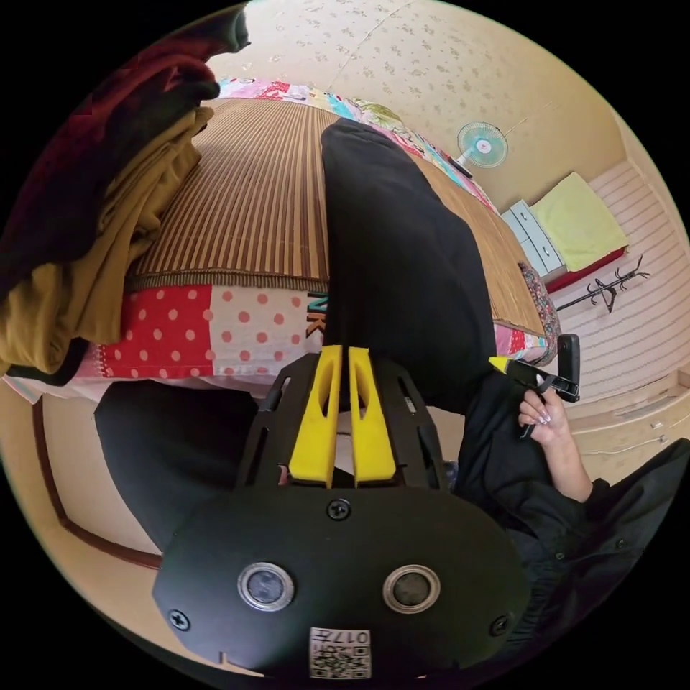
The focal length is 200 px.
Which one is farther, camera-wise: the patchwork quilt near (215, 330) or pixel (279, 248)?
pixel (279, 248)
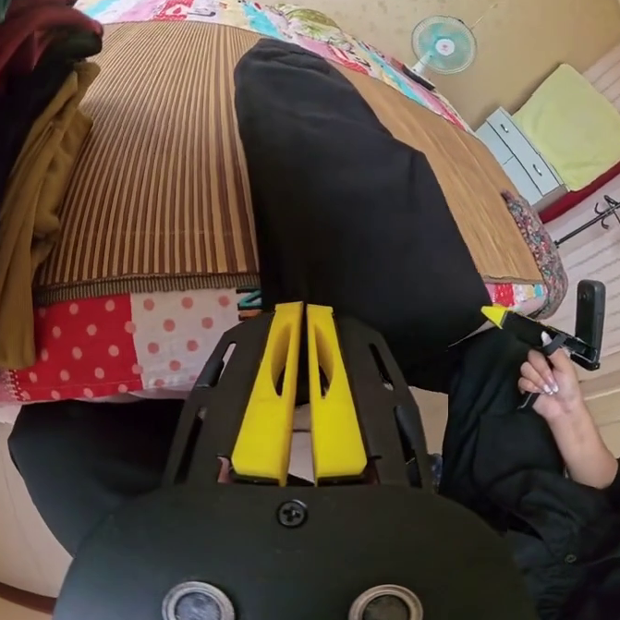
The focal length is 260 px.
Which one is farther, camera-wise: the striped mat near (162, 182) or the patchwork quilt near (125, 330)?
striped mat
